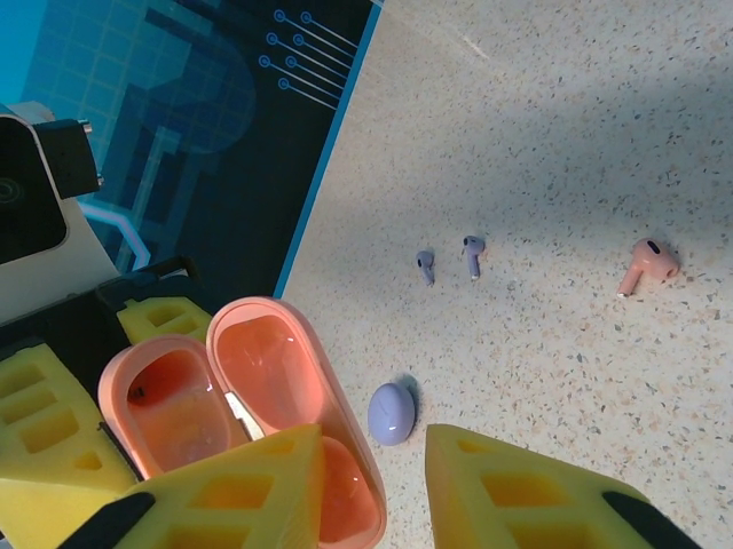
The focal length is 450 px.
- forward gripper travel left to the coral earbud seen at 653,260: 5.1 inches
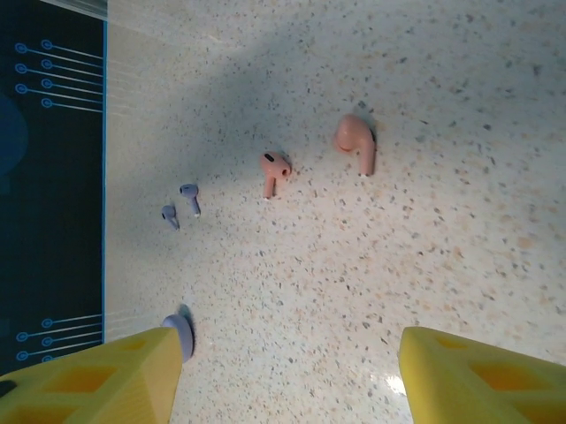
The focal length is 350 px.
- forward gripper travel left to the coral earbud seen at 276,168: 5.6 inches
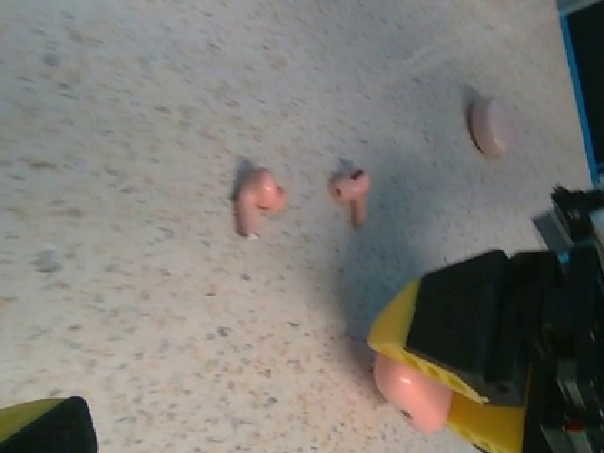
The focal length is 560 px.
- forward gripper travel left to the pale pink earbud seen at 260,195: 6.1 inches
